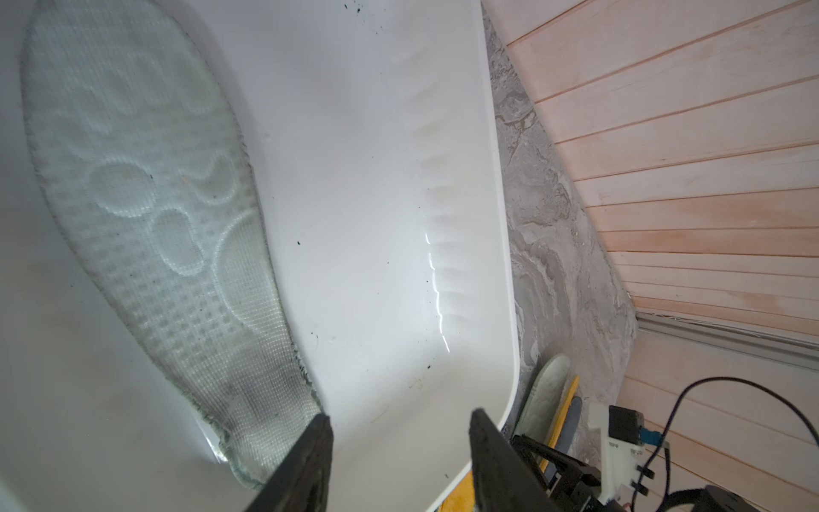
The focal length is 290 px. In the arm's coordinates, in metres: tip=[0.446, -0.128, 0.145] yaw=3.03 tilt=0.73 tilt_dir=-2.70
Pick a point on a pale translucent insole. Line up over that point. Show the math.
Pale translucent insole: pixel (140, 158)
Going straight down, the gripper lands at: (293, 327)
Gap right in the picture ≈ -0.068 m
Gap up in the picture ≈ 0.091 m
Picture right, in the arm's axes = (cos(yaw), sin(yaw)) = (cos(3.03), sin(3.03)) = (-0.994, 0.111)
Picture up, in the arm's axes = (-sin(yaw), cos(yaw)) = (-0.111, -0.994)
Move = gap right × picture right + gap up × picture up = -0.068 × (-0.994, 0.111) + 0.091 × (-0.111, -0.994) = (0.057, -0.098) m
New position = tip + move = (0.446, -0.128) + (0.057, -0.098) = (0.503, -0.226) m
Distance to move = √(0.057² + (-0.098)²) = 0.113 m
Lined up before moving (within 0.02 m)? 0.113 ≥ 0.02, so no
